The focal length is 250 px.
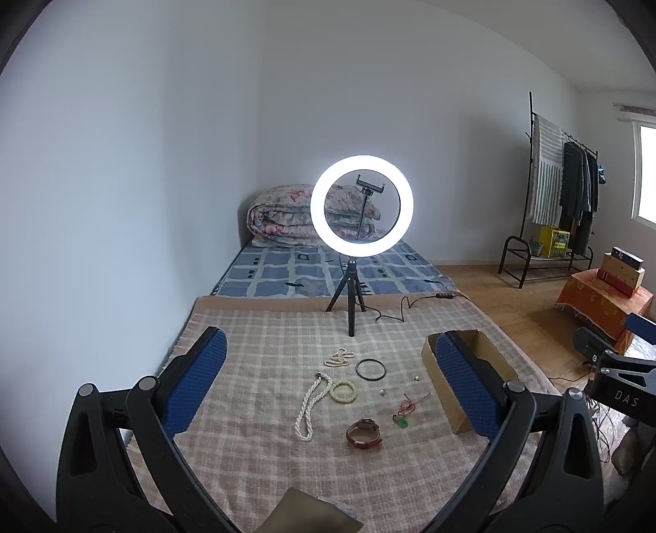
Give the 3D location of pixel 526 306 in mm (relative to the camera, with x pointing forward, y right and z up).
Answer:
(1392, 1428, -347)

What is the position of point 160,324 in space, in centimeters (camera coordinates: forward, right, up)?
(51.0, -42.1, -16.6)

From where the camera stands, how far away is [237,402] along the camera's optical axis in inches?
16.58

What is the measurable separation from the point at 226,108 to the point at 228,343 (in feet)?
3.157

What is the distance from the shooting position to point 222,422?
1.203ft

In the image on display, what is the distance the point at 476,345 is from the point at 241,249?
127.2 centimetres

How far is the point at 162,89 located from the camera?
1.344ft

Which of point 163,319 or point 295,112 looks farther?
point 295,112

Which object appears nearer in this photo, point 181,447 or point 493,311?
point 181,447

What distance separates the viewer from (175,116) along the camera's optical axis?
0.511 metres

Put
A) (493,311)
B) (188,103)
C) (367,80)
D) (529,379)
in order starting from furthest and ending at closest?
(367,80), (493,311), (188,103), (529,379)

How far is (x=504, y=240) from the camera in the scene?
208.2 centimetres

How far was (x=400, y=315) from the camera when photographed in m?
0.764

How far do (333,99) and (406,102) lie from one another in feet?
1.894

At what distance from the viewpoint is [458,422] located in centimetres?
34.1

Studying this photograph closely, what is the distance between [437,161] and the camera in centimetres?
180.1

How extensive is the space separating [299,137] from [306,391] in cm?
167.2
